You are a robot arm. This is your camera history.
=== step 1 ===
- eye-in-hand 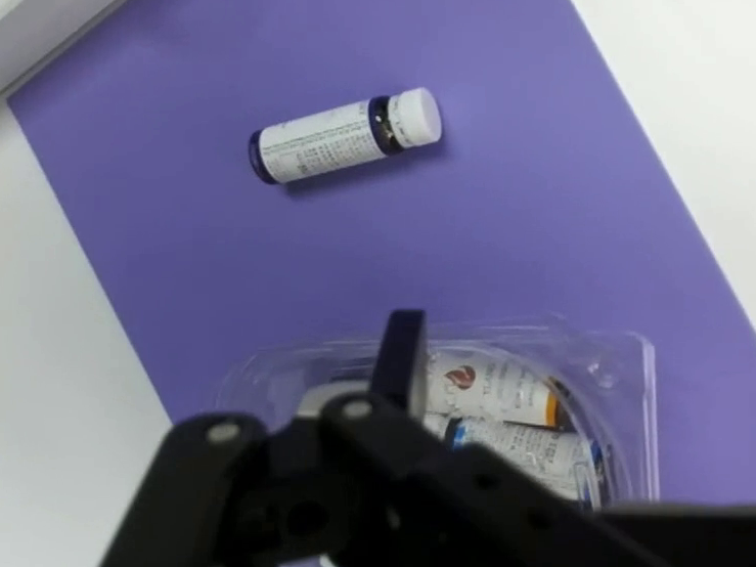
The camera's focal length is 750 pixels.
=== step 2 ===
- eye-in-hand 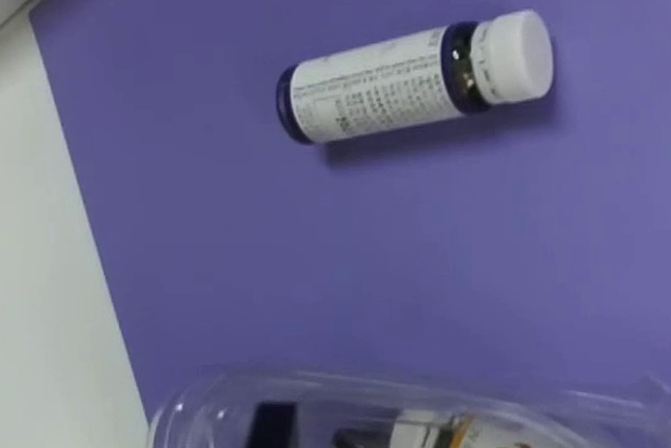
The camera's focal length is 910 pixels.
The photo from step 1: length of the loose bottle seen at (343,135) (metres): 0.081
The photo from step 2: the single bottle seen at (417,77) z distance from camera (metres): 0.241
